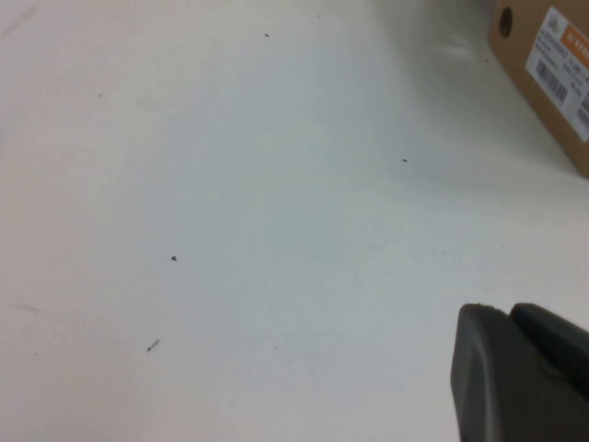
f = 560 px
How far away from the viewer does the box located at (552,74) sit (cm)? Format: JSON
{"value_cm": 40.8}
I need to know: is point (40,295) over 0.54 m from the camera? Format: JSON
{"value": false}
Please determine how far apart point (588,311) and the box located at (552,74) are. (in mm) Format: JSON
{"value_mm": 200}
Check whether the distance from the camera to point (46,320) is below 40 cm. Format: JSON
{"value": true}
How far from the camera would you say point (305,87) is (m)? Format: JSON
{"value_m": 0.413}
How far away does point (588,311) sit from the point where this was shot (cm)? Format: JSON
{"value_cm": 28.7}
